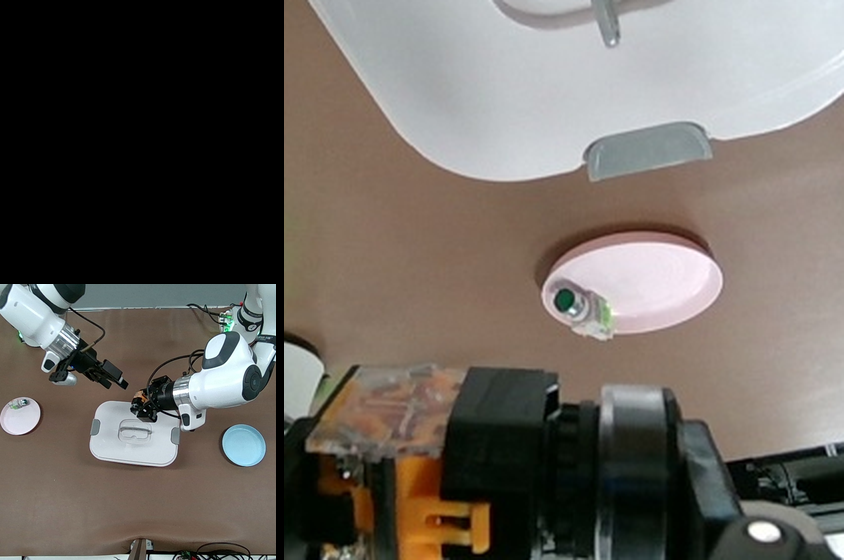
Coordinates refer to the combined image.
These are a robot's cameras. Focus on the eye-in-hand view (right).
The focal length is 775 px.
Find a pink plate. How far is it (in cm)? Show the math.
Location: (631, 280)
Endpoints: (541, 288), (722, 276)
Apparent size = √((722 − 541)² + (288 − 276)²) = 181 px
Actual size ≈ 18.2 cm
Depth = focal length × actual size / apparent size = 775 × 18.2 / 181 = 77.9 cm
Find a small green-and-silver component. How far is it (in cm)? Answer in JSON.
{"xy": [577, 298], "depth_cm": 79.3}
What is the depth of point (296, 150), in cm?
61.7
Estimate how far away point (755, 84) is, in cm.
36.2
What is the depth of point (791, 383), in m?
1.037
